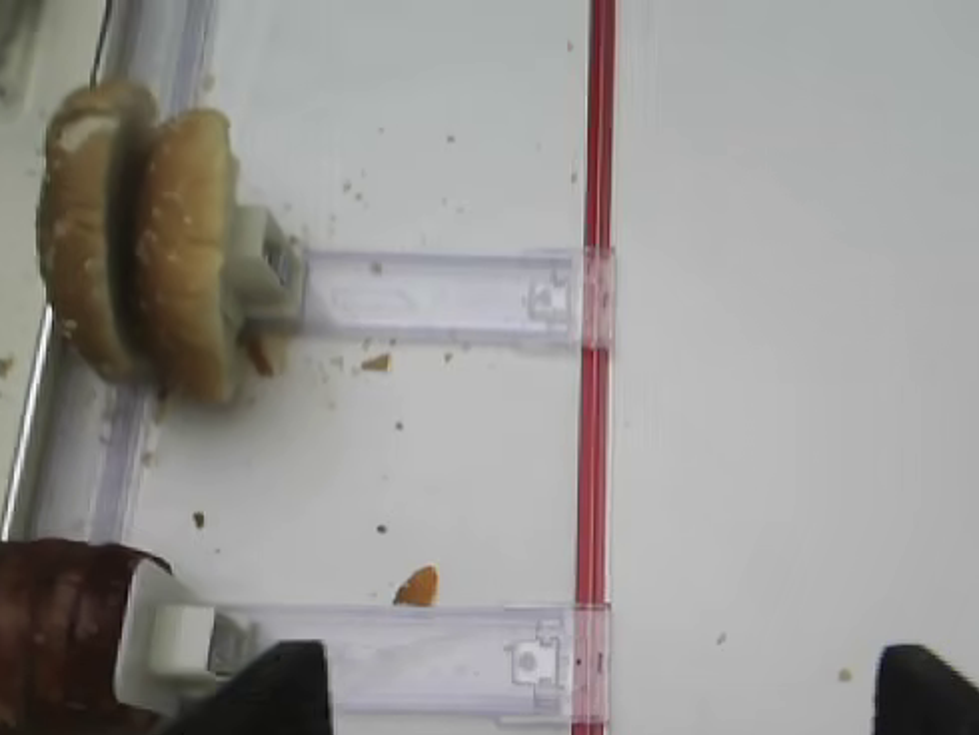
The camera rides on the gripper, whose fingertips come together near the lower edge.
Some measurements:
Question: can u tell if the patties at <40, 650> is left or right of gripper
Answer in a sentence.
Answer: To line up with the patties at <40, 650>, the gripper must shift left.

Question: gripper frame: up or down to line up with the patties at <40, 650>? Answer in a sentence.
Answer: For pointing at the patties at <40, 650>, the required vertical shift in the gripper's frame is down.

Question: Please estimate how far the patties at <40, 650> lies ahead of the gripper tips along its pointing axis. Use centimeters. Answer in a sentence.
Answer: Measured along the approach axis, the fingertips are short of the patties at <40, 650> by 12.1 cm.

